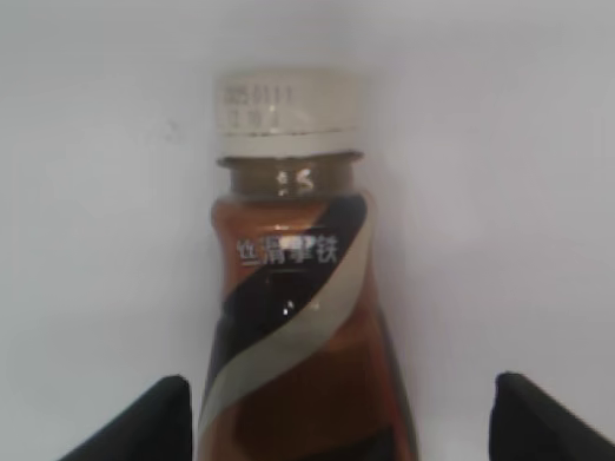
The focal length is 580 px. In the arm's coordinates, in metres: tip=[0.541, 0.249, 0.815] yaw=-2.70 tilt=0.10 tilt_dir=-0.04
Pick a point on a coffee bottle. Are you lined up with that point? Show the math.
Coffee bottle: at (301, 388)
Spot straight below the gripper: (341, 416)
Offset right in the image ≈ -0.009 m
Offset up in the image ≈ 0.007 m
Image right, in the arm's axes = (cos(yaw), sin(yaw)) = (cos(-2.70), sin(-2.70)) = (-0.904, -0.427)
Image up, in the arm's axes = (-sin(yaw), cos(yaw)) = (0.427, -0.904)
Move = offset right × image right + offset up × image up = -0.009 × (-0.904, -0.427) + 0.007 × (0.427, -0.904) = (0.011, -0.002) m
New position = tip + move = (0.541, 0.249) + (0.011, -0.002) = (0.552, 0.247) m
Length of the move = √(0.011² + (-0.002)²) = 0.011 m
Lined up (within 0.02 m)? 0.011 < 0.02, so yes
